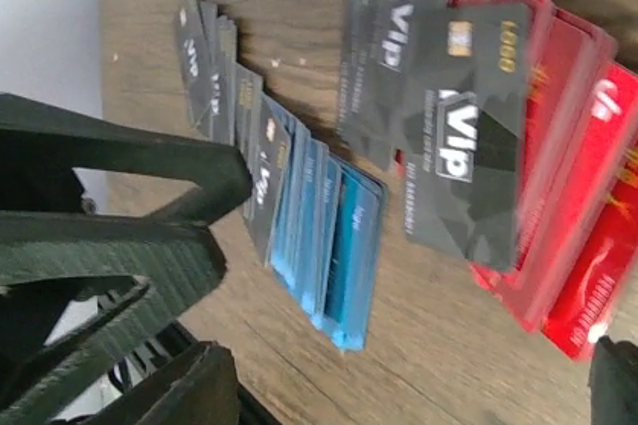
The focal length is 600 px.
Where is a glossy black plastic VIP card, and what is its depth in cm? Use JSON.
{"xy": [465, 92], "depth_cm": 20.0}
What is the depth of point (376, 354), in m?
0.275
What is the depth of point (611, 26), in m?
0.172
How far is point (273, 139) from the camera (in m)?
0.312
